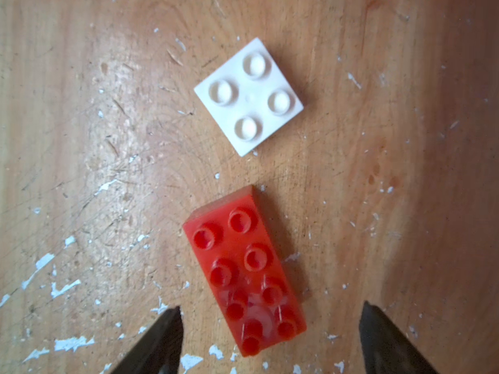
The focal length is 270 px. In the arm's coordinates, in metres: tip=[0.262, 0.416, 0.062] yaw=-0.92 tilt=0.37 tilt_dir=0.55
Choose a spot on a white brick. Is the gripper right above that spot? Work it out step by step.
White brick: at (248, 95)
Going straight down, the gripper lands at: (271, 289)
Error right in the picture ~ -0.011 m
Error up in the picture ~ 0.075 m
Picture right, in the arm's axes = (cos(yaw), sin(yaw)) = (cos(-0.92), sin(-0.92)) = (0.606, -0.796)
Picture up, in the arm's axes = (-sin(yaw), cos(yaw)) = (0.796, 0.606)
Move = error right * picture right + error up * picture up = -0.011 * (0.606, -0.796) + 0.075 * (0.796, 0.606) = (0.053, 0.054) m
Target = tip + move = (0.262, 0.416) + (0.053, 0.054) = (0.315, 0.470) m
Distance to move = sqrt(0.053**2 + 0.054**2) = 0.076 m
Lined up (within 0.02 m)? 0.076 >= 0.02, so no
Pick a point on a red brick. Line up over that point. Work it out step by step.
Red brick: at (244, 271)
Going straight down, the gripper lands at: (271, 289)
Error right in the picture ~ -0.012 m
Error up in the picture ~ 0.007 m
Picture right, in the arm's axes = (cos(yaw), sin(yaw)) = (cos(-0.92), sin(-0.92)) = (0.606, -0.796)
Picture up, in the arm's axes = (-sin(yaw), cos(yaw)) = (0.796, 0.606)
Move = error right * picture right + error up * picture up = -0.012 * (0.606, -0.796) + 0.007 * (0.796, 0.606) = (-0.002, 0.014) m
Target = tip + move = (0.262, 0.416) + (-0.002, 0.014) = (0.260, 0.430) m
Distance to move = sqrt((-0.002)**2 + 0.014**2) = 0.014 m
Lined up to begin with (within 0.02 m)? 0.014 < 0.02, so yes
